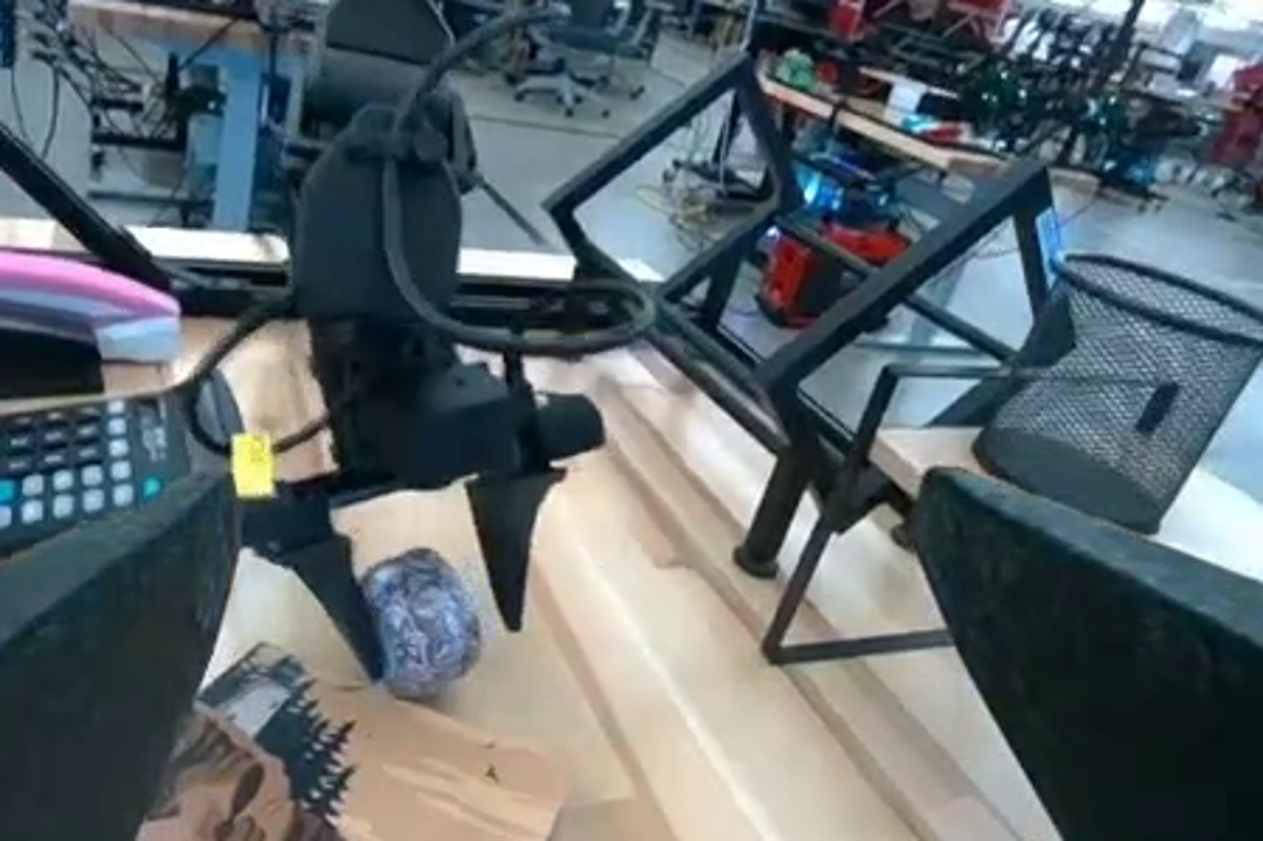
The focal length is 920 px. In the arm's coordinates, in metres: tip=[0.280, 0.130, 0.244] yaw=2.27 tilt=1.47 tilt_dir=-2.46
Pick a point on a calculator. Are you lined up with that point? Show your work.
Calculator: pixel (60, 465)
Going straight down, the gripper lands: below the image
Offset right in the image ≈ -0.207 m
Offset up in the image ≈ 0.314 m
Image right, in the arm's axes = (cos(yaw), sin(yaw)) = (cos(2.27), sin(2.27)) = (-0.644, 0.765)
Image up, in the arm's axes = (-sin(yaw), cos(yaw)) = (-0.765, -0.644)
Move = offset right · image right + offset up · image up = -0.207 · (-0.644, 0.765) + 0.314 · (-0.765, -0.644) = (-0.107, -0.361) m
New position = tip + move = (0.280, 0.130) + (-0.107, -0.361) = (0.173, -0.231) m
Distance to move = √((-0.107)² + (-0.361)²) = 0.377 m
Lined up (within 0.02 m)? 0.377 ≥ 0.02, so no
